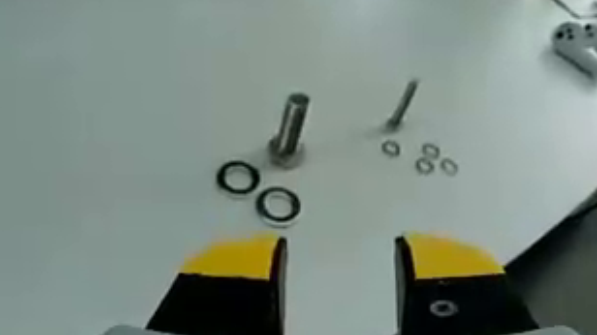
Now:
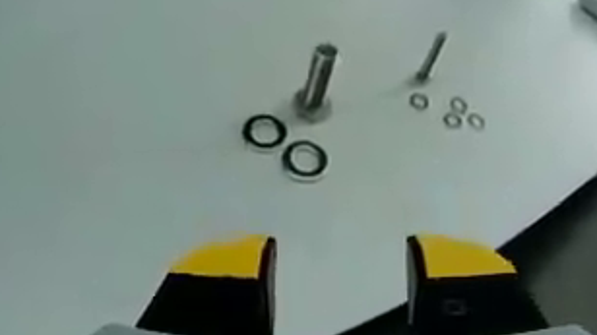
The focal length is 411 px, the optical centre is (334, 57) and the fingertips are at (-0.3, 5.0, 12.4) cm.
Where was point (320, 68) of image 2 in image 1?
[293, 116]
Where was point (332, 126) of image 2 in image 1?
[305, 173]
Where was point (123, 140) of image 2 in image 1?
[98, 181]
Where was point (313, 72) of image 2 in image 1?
[285, 120]
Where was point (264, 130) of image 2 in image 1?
[238, 177]
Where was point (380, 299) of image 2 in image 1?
[367, 333]
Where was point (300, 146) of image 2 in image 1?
[273, 193]
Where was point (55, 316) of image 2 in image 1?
out of view
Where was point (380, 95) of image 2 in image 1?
[353, 142]
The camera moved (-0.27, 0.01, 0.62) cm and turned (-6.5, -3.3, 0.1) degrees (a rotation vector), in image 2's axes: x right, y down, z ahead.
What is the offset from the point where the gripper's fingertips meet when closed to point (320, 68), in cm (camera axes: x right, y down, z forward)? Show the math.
Match in image 1: (293, 116)
Lens distortion: small
Without the rotation = (293, 116) rotated by (6.5, 3.3, -0.1) degrees = (317, 69)
Parallax in x = 317 - 320 = -3 px, too small to triangulate
Estimated depth: about 31.2 cm
Right of the camera = (x - centre x) * depth / focal length = (320 - 334) * 31.2 / 411 = -1.1 cm
Down from the camera = (y - centre y) * depth / focal length = (68 - 57) * 31.2 / 411 = 0.8 cm
From the fingertips = (right, down, depth) - fingertips = (-1.1, 0.8, 31.2) - (-0.3, 5.0, 12.4) = (-0.8, -4.2, 18.8) cm
Between the fingers? no
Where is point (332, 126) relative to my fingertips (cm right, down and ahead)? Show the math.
Match in image 1: (305, 173)
Lens distortion: small
Without the rotation = (305, 173) rotated by (6.5, 3.3, -0.1) degrees = (329, 124)
Parallax in x = 329 - 332 = -3 px, too small to triangulate
Estimated depth: about 34.6 cm
Right of the camera = (x - centre x) * depth / focal length = (332 - 334) * 34.6 / 411 = -0.2 cm
Down from the camera = (y - centre y) * depth / focal length = (126 - 57) * 34.6 / 411 = 5.8 cm
From the fingertips = (right, down, depth) - fingertips = (-0.2, 5.8, 34.6) - (-0.3, 5.0, 12.4) = (0.1, 0.8, 22.2) cm
Between the fingers? no
